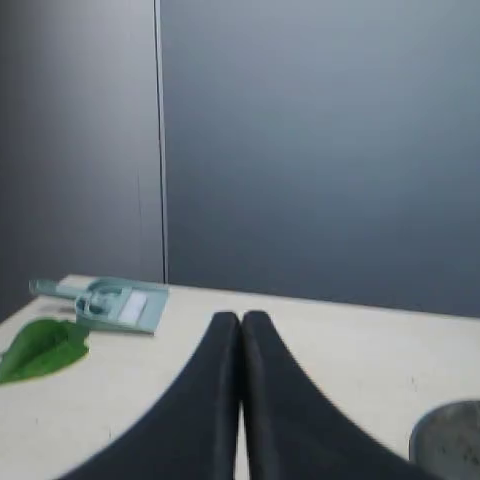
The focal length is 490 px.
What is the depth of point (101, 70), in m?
1.014
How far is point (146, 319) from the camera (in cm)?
62.7
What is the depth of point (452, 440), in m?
0.435
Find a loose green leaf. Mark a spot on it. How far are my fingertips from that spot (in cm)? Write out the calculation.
Where the fingertips would meet: pixel (241, 348), depth: about 12.0 cm
Loose green leaf: pixel (40, 351), depth: about 54.6 cm
Forward = object depth - fingertip depth = 54.6 - 12.0 = 42.6 cm
Right of the fingertips: about -21.5 cm
Down from the fingertips: about 11.6 cm
Straight-line distance = sqrt(forward^2 + right^2 + down^2) = sqrt(42.6^2 + (-21.5)^2 + 11.6^2) = 49.1 cm
